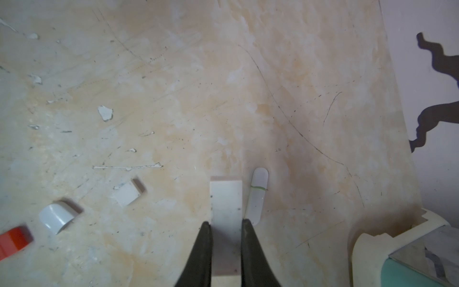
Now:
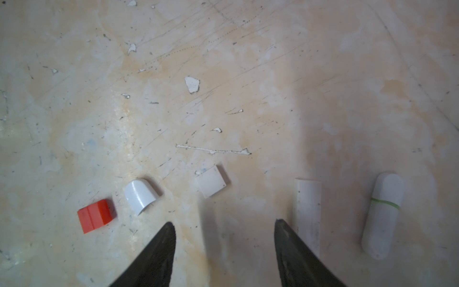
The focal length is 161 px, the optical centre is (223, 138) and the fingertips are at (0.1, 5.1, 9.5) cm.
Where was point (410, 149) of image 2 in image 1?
[274, 149]
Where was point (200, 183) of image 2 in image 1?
[117, 196]
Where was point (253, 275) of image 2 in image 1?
[169, 258]
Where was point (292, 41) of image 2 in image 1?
[191, 76]
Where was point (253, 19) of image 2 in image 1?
[159, 57]
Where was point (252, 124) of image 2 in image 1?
[163, 143]
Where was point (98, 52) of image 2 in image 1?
out of view
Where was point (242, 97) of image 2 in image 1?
[153, 122]
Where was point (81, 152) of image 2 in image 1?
out of view
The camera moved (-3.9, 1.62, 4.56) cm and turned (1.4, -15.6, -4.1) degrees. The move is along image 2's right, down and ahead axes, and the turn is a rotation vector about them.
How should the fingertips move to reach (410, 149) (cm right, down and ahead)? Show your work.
Match in image 1: (274, 149)
Lens distortion: small
Without the rotation = (274, 149) rotated by (-1.4, 15.6, 4.1) degrees = (327, 161)
Parallax in x = 327 − 410 = -83 px
Pixels from centre = 327 − 223 = 104 px
Depth = (focal length × move right − pixels from centre × move ahead) / parallax = (161 × (-3.9) − 104 × 4.56) / (-83) = (-627.9 − 474.24) / (-83) = -1102.14 / (-83) = 13.3 cm
Right of the camera = (x − centre x) × depth / focal length = (410 − 223) × 13.3 / 161 = 15.4 cm
Down from the camera = (y − centre y) × depth / focal length = (149 − 138) × 13.3 / 161 = 0.9 cm
From the fingertips = (right, down, depth) − fingertips = (15.4, 0.9, 13.3) − (0.1, 5.1, 9.5) = (15.3, -4.2, 3.8) cm
Is that point where the fingertips would close? no
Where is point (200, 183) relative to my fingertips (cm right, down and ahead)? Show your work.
Match in image 1: (117, 196)
Lens distortion: small
Without the rotation = (117, 196) rotated by (-1.4, 15.6, 4.1) degrees = (168, 187)
Parallax in x = 168 − 200 = -32 px
Pixels from centre = 168 − 223 = -55 px
Depth = (focal length × move right − pixels from centre × move ahead) / parallax = (161 × (-3.9) − (-55) × 4.56) / (-32) = (-627.9 − (-250.8)) / (-32) = -377.1 / (-32) = 11.8 cm
Right of the camera ≈ -1.7 cm
Down from the camera ≈ 3.1 cm
From the fingertips = (right, down, depth) − fingertips = (-1.7, 3.1, 11.8) − (0.1, 5.1, 9.5) = (-1.8, -2.0, 2.3) cm
Is that point where the fingertips would close? no
